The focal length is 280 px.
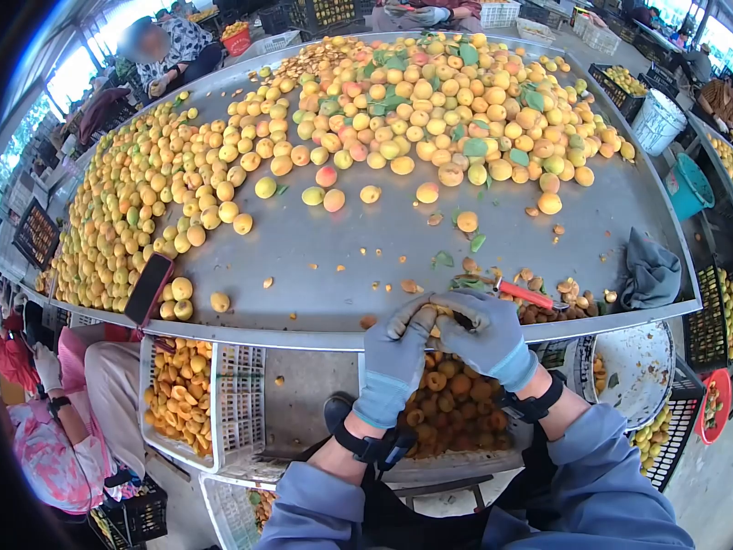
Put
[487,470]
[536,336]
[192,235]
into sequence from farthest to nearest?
1. [192,235]
2. [487,470]
3. [536,336]

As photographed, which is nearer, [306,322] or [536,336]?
[536,336]

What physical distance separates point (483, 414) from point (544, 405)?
0.37 metres

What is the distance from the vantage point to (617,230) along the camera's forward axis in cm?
42.0

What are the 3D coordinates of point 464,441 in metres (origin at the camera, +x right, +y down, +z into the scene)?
(0.217, 0.395, 0.545)

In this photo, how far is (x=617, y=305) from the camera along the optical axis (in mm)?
359

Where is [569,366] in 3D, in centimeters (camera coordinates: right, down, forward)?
(44.5, 20.9, 48.0)

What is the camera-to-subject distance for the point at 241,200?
587 millimetres

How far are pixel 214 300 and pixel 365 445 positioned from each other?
368 mm

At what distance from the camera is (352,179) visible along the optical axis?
56.4 centimetres

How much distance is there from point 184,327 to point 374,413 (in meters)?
0.39

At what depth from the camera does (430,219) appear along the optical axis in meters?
0.48

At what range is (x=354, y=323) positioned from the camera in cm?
44.5

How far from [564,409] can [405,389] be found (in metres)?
0.19

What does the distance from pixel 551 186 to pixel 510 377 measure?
0.40 metres

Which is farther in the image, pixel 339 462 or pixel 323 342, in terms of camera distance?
pixel 323 342

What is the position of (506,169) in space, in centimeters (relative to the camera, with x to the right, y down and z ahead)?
(27.0, -20.9, 47.4)

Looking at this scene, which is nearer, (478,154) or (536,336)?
(536,336)

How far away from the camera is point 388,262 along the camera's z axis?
0.47 metres

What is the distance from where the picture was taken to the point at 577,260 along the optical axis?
1.369 ft

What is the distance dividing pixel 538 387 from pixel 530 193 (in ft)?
1.32

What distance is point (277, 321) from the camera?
1.543ft

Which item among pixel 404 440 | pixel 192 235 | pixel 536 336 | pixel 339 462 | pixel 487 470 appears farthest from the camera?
pixel 192 235
